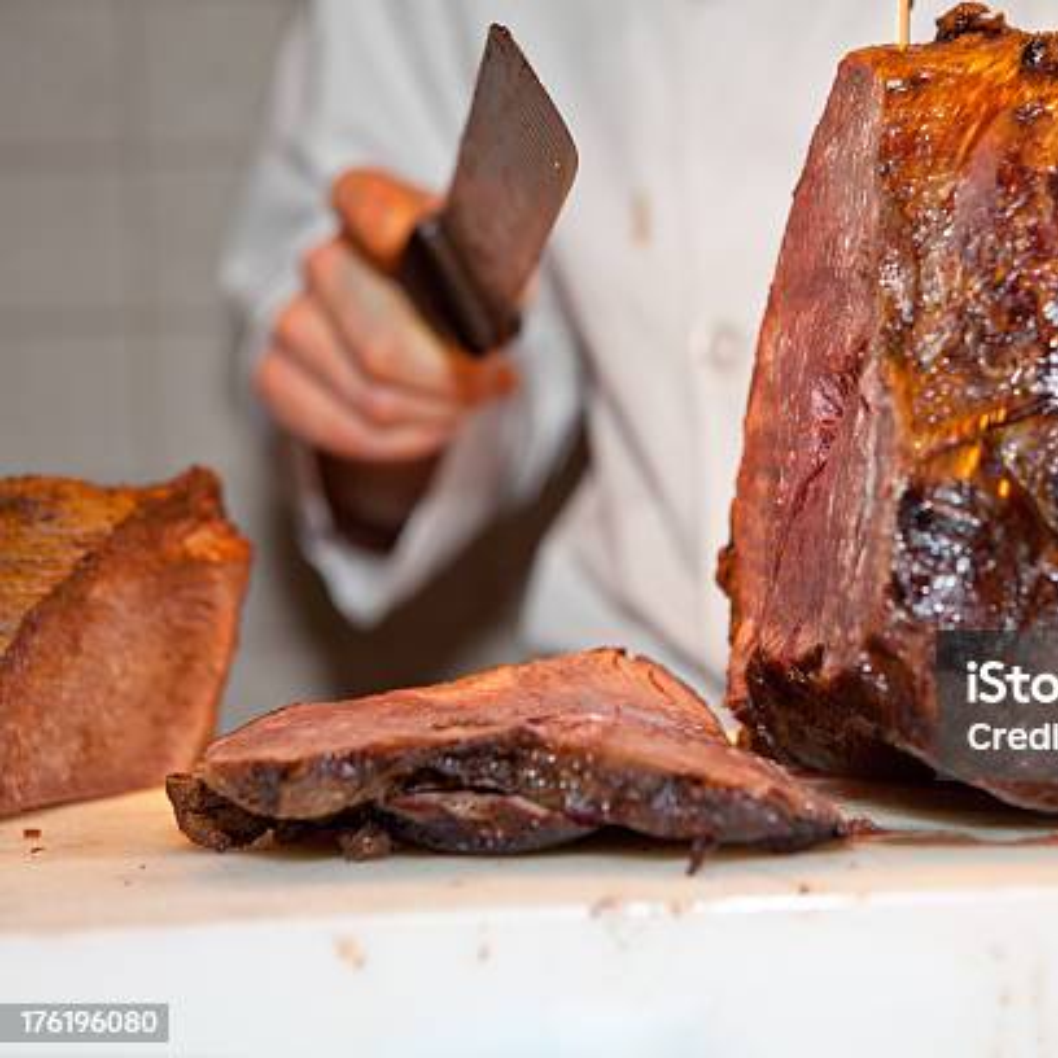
**Question:** Please tell me how long the meat slice at (501, 766) is.
**Answer:** Roughly 19.0 cm at its longest.

